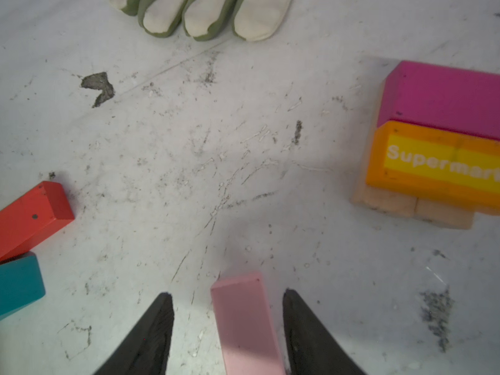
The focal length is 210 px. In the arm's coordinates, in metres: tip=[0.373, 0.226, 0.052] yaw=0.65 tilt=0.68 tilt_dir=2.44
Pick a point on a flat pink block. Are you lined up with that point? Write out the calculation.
Flat pink block: at (245, 324)
Going straight down, the gripper lands at: (229, 288)
Offset right in the picture ≈ 0.009 m
Offset up in the picture ≈ -0.015 m
Picture right, in the arm's axes = (cos(yaw), sin(yaw)) = (cos(0.65), sin(0.65)) = (0.796, 0.605)
Picture up, in the arm's axes = (-sin(yaw), cos(yaw)) = (-0.605, 0.796)
Move = offset right * picture right + offset up * picture up = 0.009 * (0.796, 0.605) + (-0.015) * (-0.605, 0.796) = (0.016, -0.006) m
New position = tip + move = (0.373, 0.226) + (0.016, -0.006) = (0.389, 0.220) m
Length of the move = sqrt(0.016^2 + (-0.006)^2) = 0.017 m
Lined up (within 0.02 m)? 0.017 < 0.02, so yes
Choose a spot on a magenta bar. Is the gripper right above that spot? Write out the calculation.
Magenta bar: at (455, 100)
Going straight down, the gripper lands at: (229, 288)
Offset right in the picture ≈ 0.109 m
Offset up in the picture ≈ 0.084 m
Picture right, in the arm's axes = (cos(yaw), sin(yaw)) = (cos(0.65), sin(0.65)) = (0.796, 0.605)
Picture up, in the arm's axes = (-sin(yaw), cos(yaw)) = (-0.605, 0.796)
Move = offset right * picture right + offset up * picture up = 0.109 * (0.796, 0.605) + 0.084 * (-0.605, 0.796) = (0.036, 0.133) m
New position = tip + move = (0.373, 0.226) + (0.036, 0.133) = (0.409, 0.359) m
Length of the move = sqrt(0.036^2 + 0.133^2) = 0.138 m
Lined up (within 0.02 m)? 0.138 >= 0.02, so no
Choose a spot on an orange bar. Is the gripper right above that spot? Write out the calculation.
Orange bar: at (448, 168)
Going straight down, the gripper lands at: (229, 288)
Offset right in the picture ≈ 0.102 m
Offset up in the picture ≈ 0.055 m
Picture right, in the arm's axes = (cos(yaw), sin(yaw)) = (cos(0.65), sin(0.65)) = (0.796, 0.605)
Picture up, in the arm's axes = (-sin(yaw), cos(yaw)) = (-0.605, 0.796)
Move = offset right * picture right + offset up * picture up = 0.102 * (0.796, 0.605) + 0.055 * (-0.605, 0.796) = (0.048, 0.105) m
New position = tip + move = (0.373, 0.226) + (0.048, 0.105) = (0.421, 0.331) m
Length of the move = sqrt(0.048^2 + 0.105^2) = 0.115 m
Lined up (within 0.02 m)? 0.115 >= 0.02, so no
